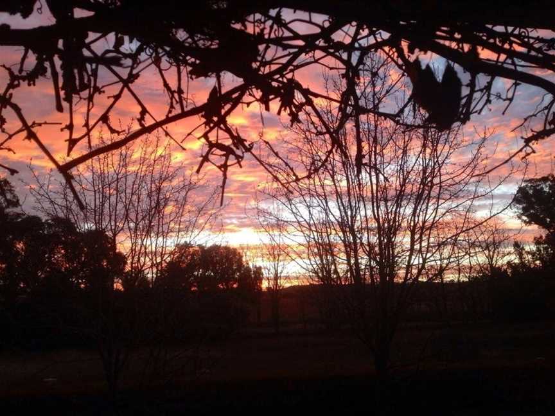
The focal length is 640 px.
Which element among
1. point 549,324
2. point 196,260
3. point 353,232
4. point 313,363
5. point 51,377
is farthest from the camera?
point 549,324

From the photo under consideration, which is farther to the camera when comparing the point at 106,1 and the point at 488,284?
the point at 488,284

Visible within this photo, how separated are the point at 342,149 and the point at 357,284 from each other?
8.05m

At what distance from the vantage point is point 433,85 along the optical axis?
68.0 inches

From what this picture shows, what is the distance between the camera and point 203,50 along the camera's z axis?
1684 mm

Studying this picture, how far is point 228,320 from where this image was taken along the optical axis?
1195 inches

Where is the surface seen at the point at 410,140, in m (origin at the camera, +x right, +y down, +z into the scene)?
(1.72, -0.88, 8.30)

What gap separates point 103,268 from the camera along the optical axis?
9898 millimetres

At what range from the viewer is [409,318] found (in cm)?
1925

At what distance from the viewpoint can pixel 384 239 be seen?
9.27m

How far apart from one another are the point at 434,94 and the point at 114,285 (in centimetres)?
916

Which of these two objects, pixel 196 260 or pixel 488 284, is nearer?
pixel 196 260

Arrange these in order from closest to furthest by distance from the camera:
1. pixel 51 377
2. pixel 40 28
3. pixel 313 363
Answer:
pixel 40 28, pixel 51 377, pixel 313 363

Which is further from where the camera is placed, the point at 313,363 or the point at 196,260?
the point at 313,363

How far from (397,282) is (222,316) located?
14458mm

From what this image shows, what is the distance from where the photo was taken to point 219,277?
46.1ft

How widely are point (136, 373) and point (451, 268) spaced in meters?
6.86

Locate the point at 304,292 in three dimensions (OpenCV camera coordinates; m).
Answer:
(0.64, 1.99, 15.03)

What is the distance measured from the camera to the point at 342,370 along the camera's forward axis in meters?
17.5

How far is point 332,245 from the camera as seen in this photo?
9.72 meters

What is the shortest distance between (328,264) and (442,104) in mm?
8242

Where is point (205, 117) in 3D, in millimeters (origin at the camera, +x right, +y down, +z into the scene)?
(-196, -245, 1731)

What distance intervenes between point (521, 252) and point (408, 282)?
26.6 metres
